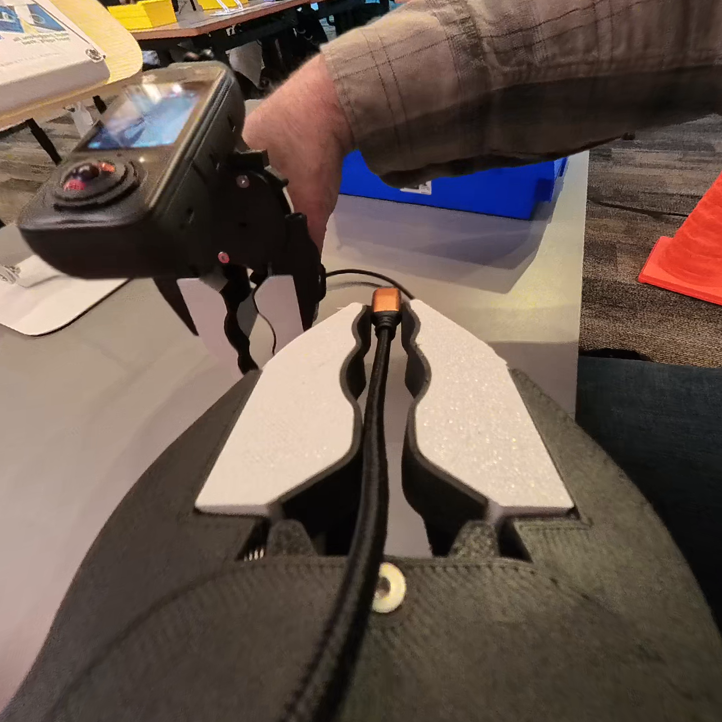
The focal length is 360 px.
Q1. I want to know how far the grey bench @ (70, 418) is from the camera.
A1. The distance between the lens and the grey bench @ (70, 418) is 29.7 cm.

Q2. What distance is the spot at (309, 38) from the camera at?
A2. In camera coordinates, the spot at (309, 38) has a depth of 273.6 cm.

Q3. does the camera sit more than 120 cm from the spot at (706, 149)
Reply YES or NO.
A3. YES.

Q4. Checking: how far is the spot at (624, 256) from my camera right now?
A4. The camera sees the spot at (624, 256) at a depth of 133.2 cm.

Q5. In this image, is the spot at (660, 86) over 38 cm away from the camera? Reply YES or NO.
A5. NO.

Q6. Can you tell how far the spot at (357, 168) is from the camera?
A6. From the lens, the spot at (357, 168) is about 42.5 cm away.

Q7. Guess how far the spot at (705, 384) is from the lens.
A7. The spot at (705, 384) is at a depth of 27.8 cm.

